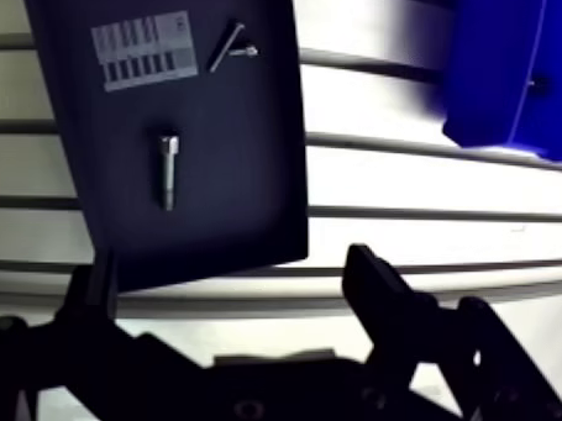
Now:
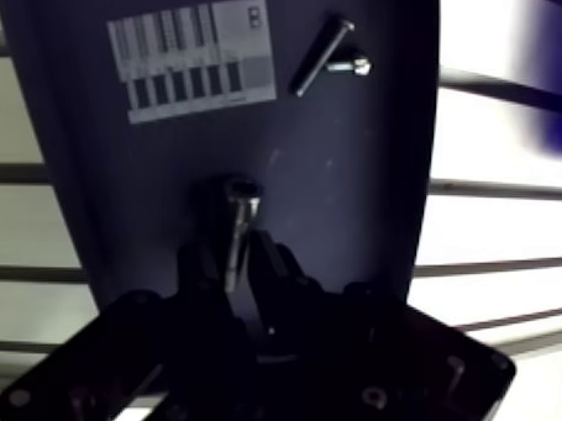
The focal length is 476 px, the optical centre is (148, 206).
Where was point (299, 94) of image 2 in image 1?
[211, 71]
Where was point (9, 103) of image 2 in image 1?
[30, 79]
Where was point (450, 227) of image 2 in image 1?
[350, 176]
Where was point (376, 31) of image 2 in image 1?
[260, 28]
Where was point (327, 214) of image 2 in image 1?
[243, 156]
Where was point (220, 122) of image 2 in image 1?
[162, 90]
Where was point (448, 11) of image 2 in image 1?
[322, 13]
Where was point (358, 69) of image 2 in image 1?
[249, 54]
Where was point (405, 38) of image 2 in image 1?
[281, 31]
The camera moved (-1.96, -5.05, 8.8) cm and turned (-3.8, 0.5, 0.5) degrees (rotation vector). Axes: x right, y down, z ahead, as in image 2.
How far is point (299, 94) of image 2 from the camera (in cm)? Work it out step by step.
Match in image 1: (211, 71)
Lens distortion: too large to triangulate
Estimated depth ≈ 15.1 cm
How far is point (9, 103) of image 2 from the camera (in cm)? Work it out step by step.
Match in image 1: (30, 79)
Lens distortion: too large to triangulate
Estimated depth ≈ 15.9 cm
